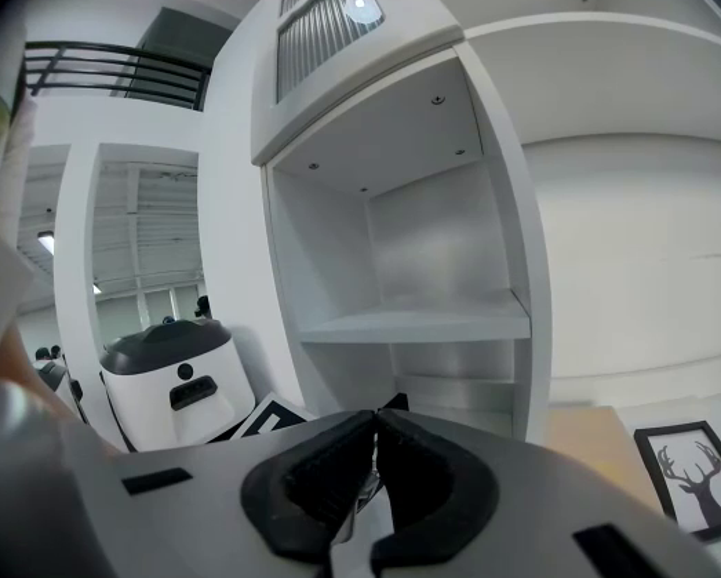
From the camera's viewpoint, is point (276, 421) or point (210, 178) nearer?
point (276, 421)

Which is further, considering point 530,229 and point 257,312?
point 257,312

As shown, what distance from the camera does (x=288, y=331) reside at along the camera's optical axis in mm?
279

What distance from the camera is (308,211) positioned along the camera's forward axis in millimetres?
313

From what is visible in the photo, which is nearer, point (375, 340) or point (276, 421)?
point (276, 421)

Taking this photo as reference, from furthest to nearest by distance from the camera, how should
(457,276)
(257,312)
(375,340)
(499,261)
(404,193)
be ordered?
1. (257,312)
2. (404,193)
3. (457,276)
4. (499,261)
5. (375,340)

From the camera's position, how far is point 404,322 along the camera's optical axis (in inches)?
7.93

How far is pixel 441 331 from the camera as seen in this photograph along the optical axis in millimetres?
159

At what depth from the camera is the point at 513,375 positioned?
0.31 meters

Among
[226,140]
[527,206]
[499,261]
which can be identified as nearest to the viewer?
[527,206]

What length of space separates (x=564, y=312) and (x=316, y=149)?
460mm

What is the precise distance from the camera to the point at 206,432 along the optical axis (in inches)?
20.50

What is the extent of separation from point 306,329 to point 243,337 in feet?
2.89

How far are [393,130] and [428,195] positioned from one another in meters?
0.18

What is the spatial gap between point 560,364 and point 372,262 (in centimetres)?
42.0

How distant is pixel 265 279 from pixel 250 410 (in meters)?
0.51

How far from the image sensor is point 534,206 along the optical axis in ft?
0.36

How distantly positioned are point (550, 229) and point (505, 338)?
28.5 cm

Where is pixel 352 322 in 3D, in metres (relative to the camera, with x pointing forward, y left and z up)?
(0.266, 0.011, -0.043)

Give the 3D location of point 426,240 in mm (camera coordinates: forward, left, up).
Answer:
(392, -128, 96)

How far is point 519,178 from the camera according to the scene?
112mm

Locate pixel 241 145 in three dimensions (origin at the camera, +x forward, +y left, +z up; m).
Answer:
(0.825, 0.563, 0.677)

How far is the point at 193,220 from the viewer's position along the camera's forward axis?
8.919 ft
